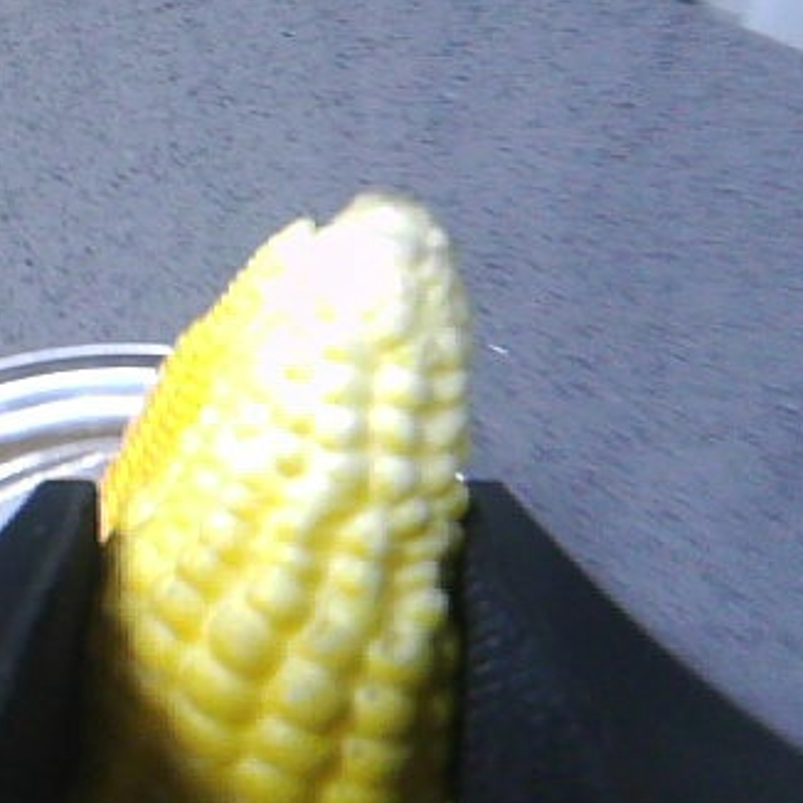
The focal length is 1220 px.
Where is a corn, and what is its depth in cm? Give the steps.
Location: (284, 501)
Endpoints: (106, 540), (448, 556)
Apparent size = √((448 - 106)² + (556 - 540)²) = 342 px
Physical size ≈ 3.0 cm
Distance = focal length × physical size / apparent size = 1220 × 3.0 / 342 = 10.7 cm
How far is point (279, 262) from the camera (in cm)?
11.2
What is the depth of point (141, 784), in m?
0.098
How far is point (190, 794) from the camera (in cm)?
9.7
